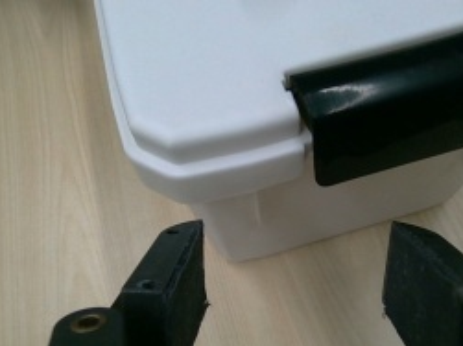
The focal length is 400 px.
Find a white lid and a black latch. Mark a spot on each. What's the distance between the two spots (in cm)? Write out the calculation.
White lid: at (203, 56), depth ≈ 13.1 cm
Black latch: at (401, 105), depth ≈ 12.0 cm
Offset across the image ≈ 6.4 cm
Depth offset = 13.1 − 12.0 = 1.1 cm
Straight-line distance = √(offset across the image² + depth offset²) = √(6.4² + 1.1²) = 6.5 cm
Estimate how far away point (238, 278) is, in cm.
25.1
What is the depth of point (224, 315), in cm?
24.3
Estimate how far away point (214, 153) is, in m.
0.12
